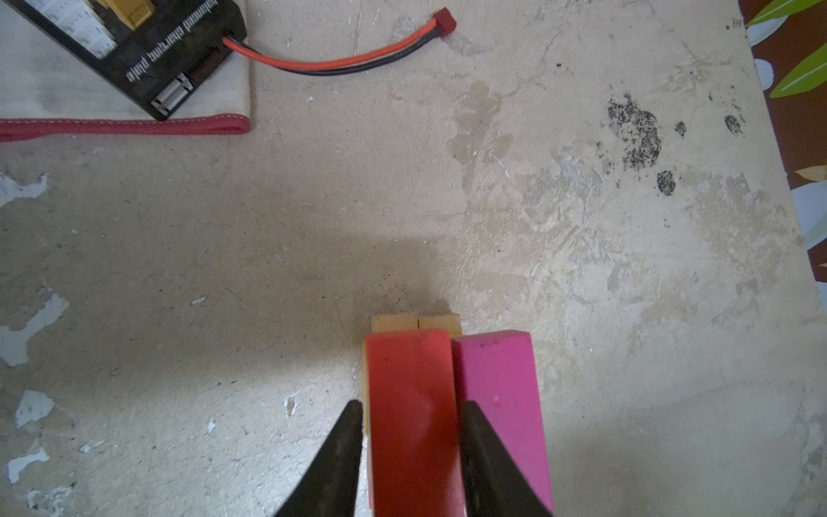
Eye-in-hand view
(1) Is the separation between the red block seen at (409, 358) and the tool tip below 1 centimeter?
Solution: no
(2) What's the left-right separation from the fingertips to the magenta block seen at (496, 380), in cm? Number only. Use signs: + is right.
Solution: 3.1
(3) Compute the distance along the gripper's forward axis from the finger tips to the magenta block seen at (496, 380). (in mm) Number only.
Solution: 13
